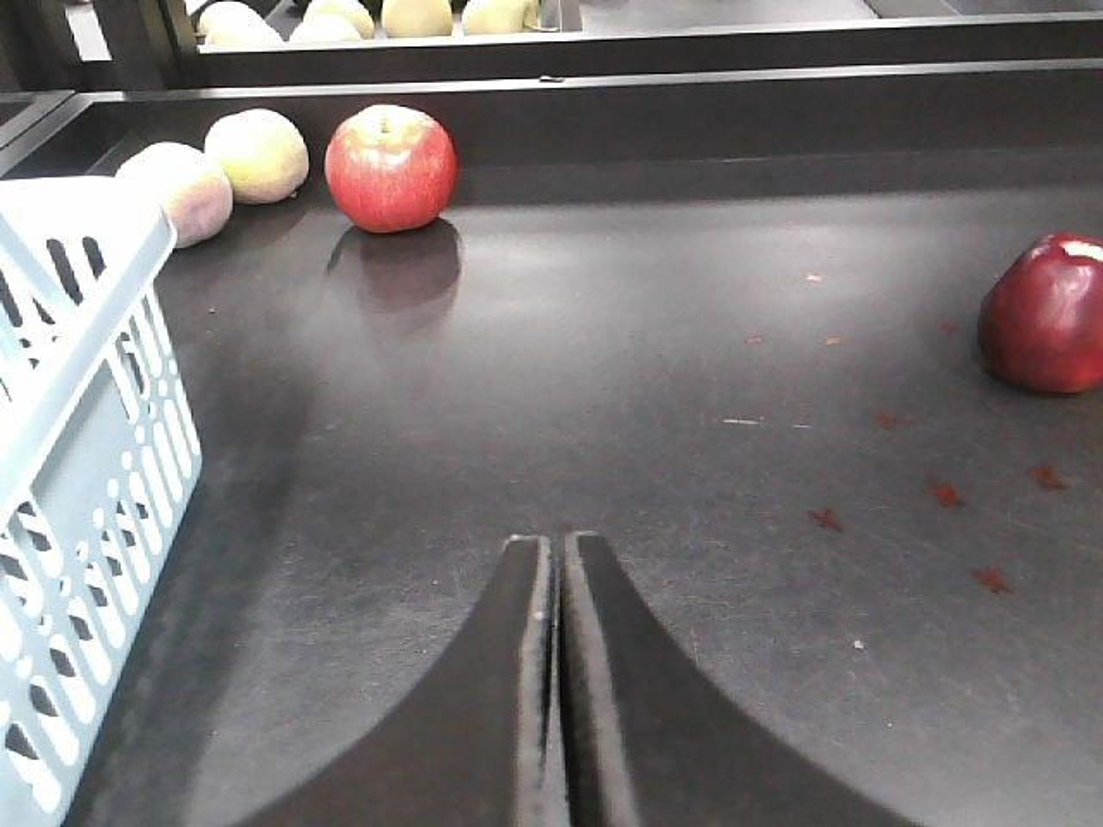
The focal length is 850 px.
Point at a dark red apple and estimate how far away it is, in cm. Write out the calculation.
Position in the image: (1046, 314)
Edges: (1040, 240), (1040, 391)
Span in pixels = 391 - 240 = 151 px
Physical span ~ 8.5 cm
Depth = focal length * physical span / span in pixels = 850 * 8.5 / 151 = 47.8 cm
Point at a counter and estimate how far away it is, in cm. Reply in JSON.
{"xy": [604, 397], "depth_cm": 51.5}
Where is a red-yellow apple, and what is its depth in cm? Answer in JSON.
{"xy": [392, 167], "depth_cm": 64.6}
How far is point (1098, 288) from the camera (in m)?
0.451
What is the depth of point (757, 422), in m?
0.489
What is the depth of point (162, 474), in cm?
41.2
